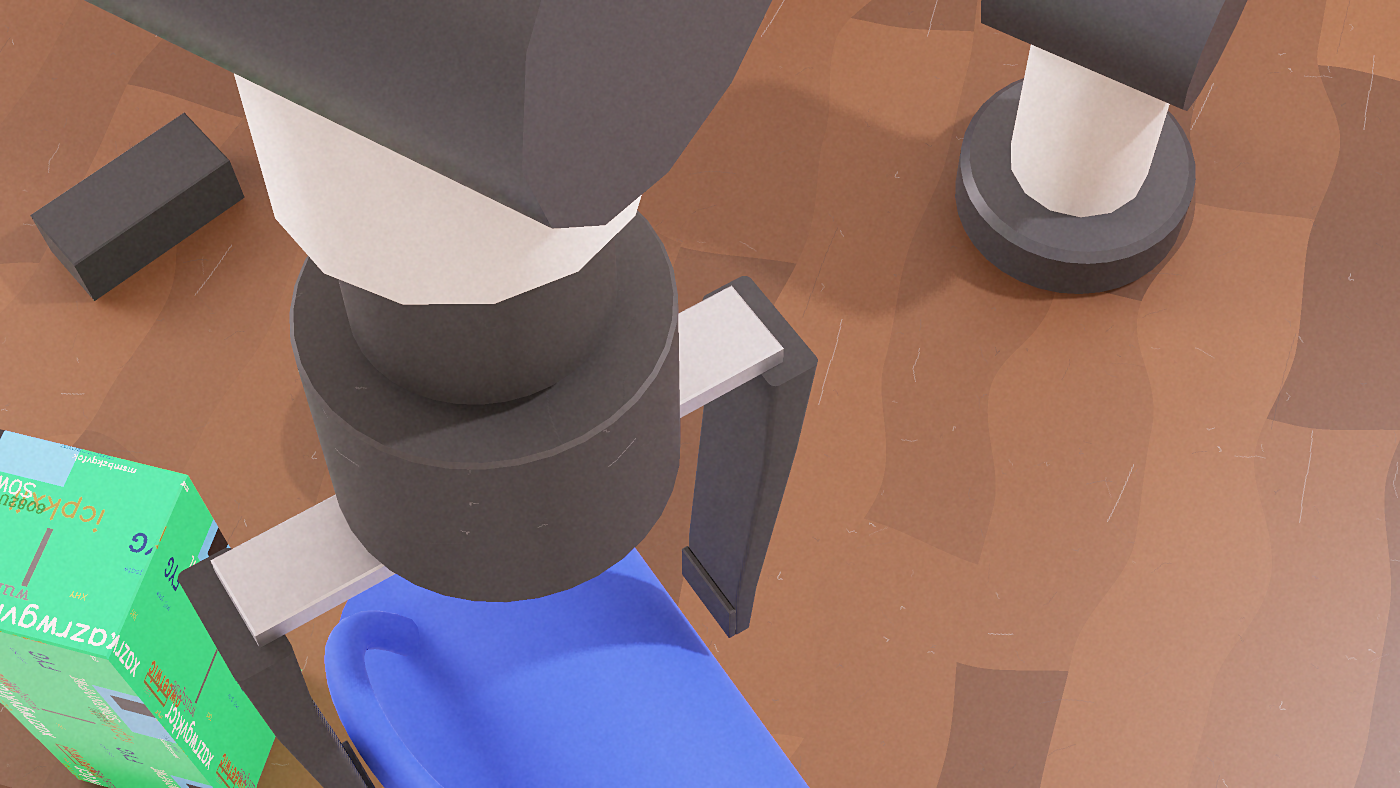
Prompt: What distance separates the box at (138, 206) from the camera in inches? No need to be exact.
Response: About 37 inches

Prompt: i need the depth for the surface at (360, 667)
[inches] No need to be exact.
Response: About 19 inches

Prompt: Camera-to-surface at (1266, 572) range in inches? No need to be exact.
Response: About 34 inches

